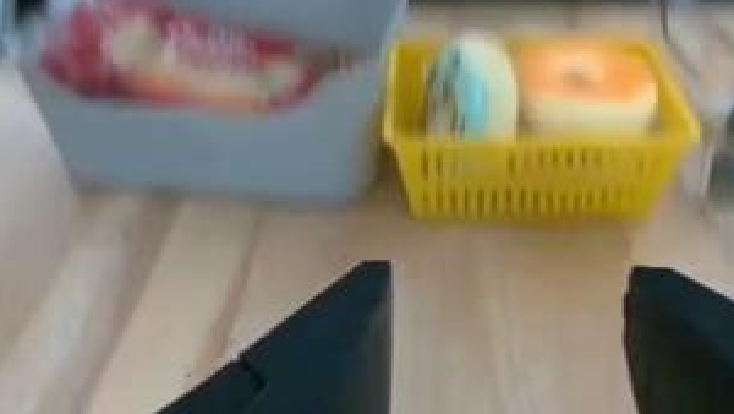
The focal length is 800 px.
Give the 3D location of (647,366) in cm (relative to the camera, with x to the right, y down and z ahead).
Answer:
(3.4, 1.9, 9.4)

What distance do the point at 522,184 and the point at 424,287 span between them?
2.84 inches

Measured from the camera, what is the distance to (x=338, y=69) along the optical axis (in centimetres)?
47.8

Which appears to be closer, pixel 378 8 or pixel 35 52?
pixel 35 52

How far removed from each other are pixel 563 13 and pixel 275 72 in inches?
10.52

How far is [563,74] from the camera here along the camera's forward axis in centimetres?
40.2

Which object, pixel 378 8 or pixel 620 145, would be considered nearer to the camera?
pixel 620 145

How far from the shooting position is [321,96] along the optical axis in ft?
1.26

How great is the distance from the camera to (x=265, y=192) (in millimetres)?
432

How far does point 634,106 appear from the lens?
386 mm

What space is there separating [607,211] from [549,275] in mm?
55

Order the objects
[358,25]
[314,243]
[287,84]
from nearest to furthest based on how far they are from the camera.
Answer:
1. [314,243]
2. [287,84]
3. [358,25]

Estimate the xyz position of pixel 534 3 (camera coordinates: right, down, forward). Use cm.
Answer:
(13.7, -16.6, 62.5)

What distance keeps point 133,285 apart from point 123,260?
0.068ft

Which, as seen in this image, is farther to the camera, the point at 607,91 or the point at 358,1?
the point at 358,1

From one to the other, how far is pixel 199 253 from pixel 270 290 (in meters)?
0.05

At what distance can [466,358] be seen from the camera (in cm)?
34.0

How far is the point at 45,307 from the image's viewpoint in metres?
0.38

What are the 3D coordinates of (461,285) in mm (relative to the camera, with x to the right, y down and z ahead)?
(45, 37, 376)

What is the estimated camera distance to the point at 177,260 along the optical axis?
15.85 inches

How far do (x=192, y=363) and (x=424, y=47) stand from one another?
0.22 metres

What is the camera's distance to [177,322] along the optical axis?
369mm

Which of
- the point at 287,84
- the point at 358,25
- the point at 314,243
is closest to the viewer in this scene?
the point at 314,243
